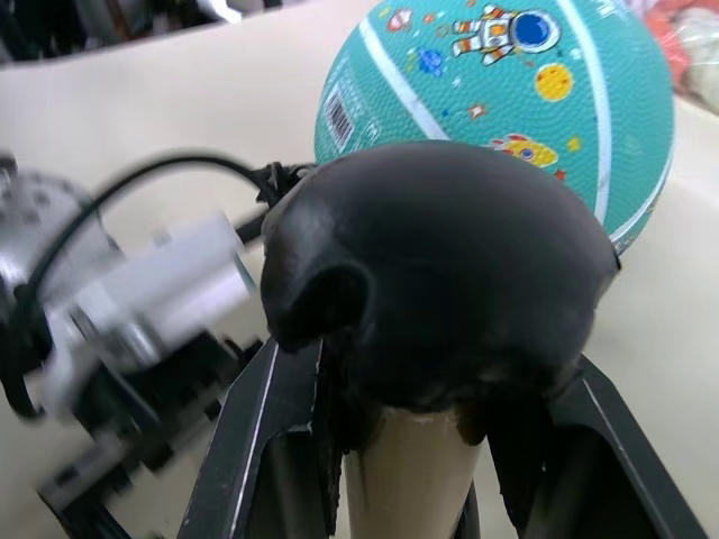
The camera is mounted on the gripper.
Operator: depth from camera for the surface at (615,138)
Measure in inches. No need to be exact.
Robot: Its depth is about 6 in.
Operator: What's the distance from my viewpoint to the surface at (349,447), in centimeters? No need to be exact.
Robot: Maybe 8 cm.
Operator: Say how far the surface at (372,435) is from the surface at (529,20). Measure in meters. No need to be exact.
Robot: Looks like 0.16 m.
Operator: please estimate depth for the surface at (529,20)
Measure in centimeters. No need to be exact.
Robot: The surface at (529,20) sits about 16 cm away.
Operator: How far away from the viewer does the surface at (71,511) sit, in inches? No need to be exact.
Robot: I'd say 6 in.
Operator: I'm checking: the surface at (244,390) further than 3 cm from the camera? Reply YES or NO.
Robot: YES
